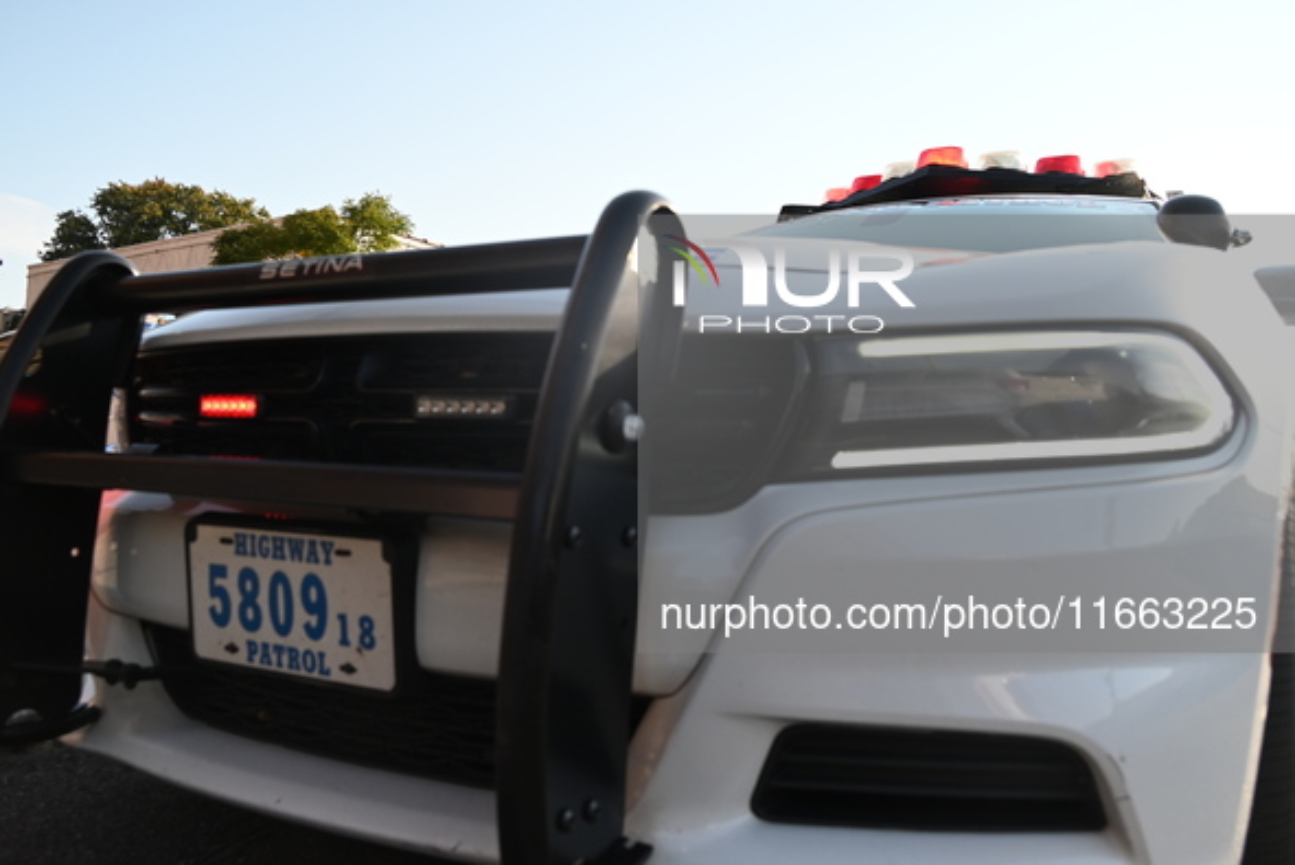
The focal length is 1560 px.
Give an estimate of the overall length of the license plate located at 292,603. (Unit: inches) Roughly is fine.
I'd say 10in.
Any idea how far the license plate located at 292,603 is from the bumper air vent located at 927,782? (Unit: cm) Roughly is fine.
Around 81cm.
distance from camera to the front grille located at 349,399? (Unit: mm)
Somewhere near 2065mm.
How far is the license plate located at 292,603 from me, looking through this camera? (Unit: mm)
It's roughly 1952mm from the lens.
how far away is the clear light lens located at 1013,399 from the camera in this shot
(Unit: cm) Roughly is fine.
I'd estimate 174cm.
